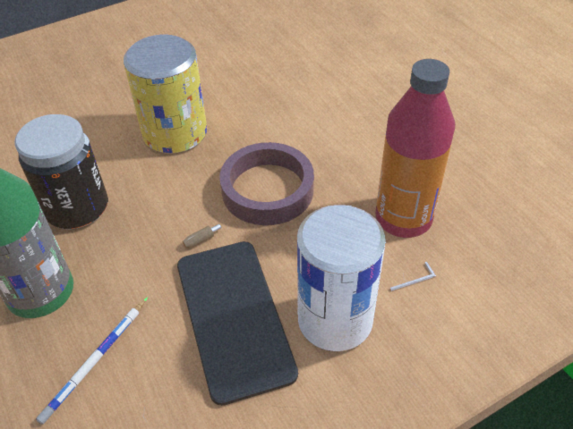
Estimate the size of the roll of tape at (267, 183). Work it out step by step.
True size ≈ 9.4 cm
Edge pixels: (220, 183), (313, 183)
Size in pixels = 313 - 220 = 93 px
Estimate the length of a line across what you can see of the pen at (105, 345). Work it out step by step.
True size ≈ 13.6 cm
Edge pixels: (38, 422), (147, 298)
Size in pixels = √((147 - 38)² + (422 - 298)²) = 165 px
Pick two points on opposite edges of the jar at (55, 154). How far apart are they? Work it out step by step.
True size ≈ 11.2 cm
Edge pixels: (38, 117), (87, 223)
Size in pixels = √((87 - 38)² + (223 - 117)²) = 117 px
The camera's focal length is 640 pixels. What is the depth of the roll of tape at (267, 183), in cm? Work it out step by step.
Depth = focal length × true size / size in pixels = 640 × 9.4 / 93 = 64.7 cm
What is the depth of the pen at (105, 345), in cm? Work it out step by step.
Depth = focal length × true size / size in pixels = 640 × 13.6 / 165 = 52.8 cm
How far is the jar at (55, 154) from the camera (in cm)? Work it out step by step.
Depth = focal length × true size / size in pixels = 640 × 11.2 / 117 = 61.3 cm
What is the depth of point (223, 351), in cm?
54.5
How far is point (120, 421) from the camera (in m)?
0.515
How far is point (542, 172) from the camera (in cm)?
68.7
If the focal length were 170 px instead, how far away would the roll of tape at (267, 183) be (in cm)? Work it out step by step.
Depth = focal length × true size / size in pixels = 170 × 9.4 / 93 = 17.2 cm
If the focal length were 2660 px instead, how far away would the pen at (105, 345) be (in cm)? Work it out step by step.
Depth = focal length × true size / size in pixels = 2660 × 13.6 / 165 = 219.2 cm
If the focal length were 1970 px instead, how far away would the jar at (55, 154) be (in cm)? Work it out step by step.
Depth = focal length × true size / size in pixels = 1970 × 11.2 / 117 = 188.6 cm
